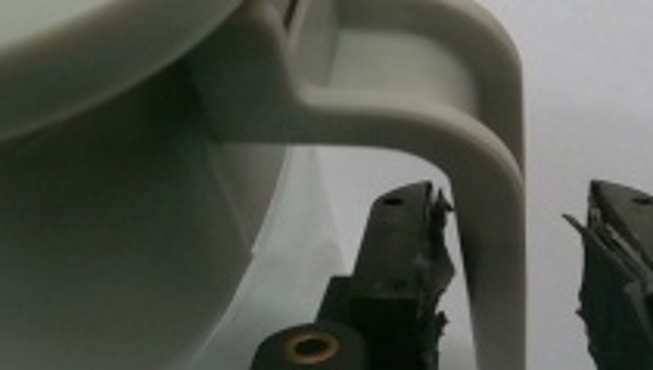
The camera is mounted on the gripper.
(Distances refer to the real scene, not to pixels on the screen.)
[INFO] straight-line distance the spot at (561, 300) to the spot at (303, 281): 6.1cm.
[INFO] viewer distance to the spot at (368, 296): 7.5cm.
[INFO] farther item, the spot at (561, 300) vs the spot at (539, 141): The spot at (539, 141).
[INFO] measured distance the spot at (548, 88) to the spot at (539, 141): 2.3cm.
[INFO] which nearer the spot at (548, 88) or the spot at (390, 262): The spot at (390, 262).
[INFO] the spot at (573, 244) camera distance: 16.0cm.
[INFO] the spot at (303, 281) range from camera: 16.5cm.
